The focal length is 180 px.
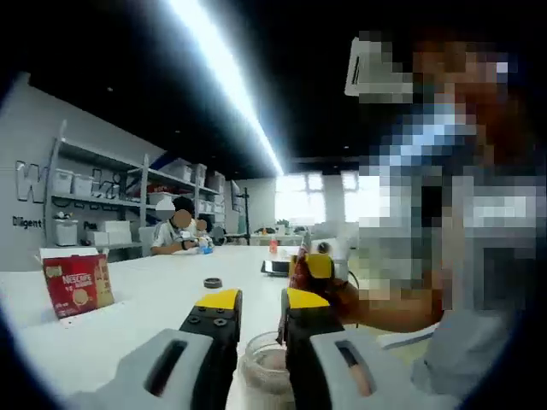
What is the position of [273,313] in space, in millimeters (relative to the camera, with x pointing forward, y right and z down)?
(471, 21, 317)

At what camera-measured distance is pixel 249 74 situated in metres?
1.809

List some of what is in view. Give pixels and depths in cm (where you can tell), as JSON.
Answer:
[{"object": "phone", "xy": [278, 267], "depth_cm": 89.6}, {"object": "shelves", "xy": [94, 201]}, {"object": "cup", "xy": [265, 376]}, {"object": "red coffee box", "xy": [78, 284]}, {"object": "white table", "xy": [128, 325]}, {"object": "coffee pouch", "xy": [299, 266], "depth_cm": 18.3}]

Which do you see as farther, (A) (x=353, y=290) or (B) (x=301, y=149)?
(B) (x=301, y=149)

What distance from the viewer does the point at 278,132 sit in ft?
10.907

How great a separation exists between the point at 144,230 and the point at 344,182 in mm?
4795

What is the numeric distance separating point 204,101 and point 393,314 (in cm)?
287.5

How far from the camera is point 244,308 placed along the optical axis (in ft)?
1.664

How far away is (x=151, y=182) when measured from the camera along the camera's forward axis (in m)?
2.982

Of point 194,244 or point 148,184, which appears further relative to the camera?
point 148,184

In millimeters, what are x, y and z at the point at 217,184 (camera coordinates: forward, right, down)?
(4898, -1379, -645)

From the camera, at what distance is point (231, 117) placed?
9.038 feet

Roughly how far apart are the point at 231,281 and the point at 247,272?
0.533 ft

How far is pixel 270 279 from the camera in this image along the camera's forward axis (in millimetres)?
813

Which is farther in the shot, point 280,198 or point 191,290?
point 280,198

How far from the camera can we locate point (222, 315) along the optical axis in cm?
7.7

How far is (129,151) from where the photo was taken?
2.429 metres

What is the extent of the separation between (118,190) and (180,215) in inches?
73.37
